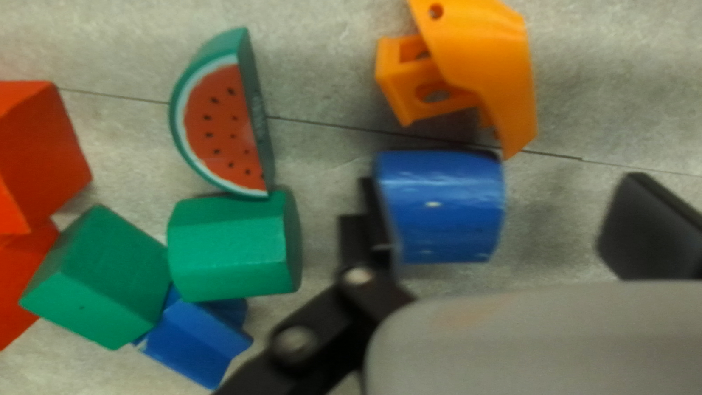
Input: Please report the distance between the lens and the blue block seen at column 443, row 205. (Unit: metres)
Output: 0.147 m
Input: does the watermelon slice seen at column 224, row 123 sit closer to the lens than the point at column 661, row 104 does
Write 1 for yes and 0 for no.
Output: 1
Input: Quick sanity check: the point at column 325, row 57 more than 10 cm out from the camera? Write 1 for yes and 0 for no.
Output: 1
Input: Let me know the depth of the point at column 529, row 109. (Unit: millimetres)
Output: 132 mm
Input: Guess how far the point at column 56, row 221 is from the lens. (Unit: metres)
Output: 0.183 m
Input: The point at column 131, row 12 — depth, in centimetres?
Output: 13.2 cm
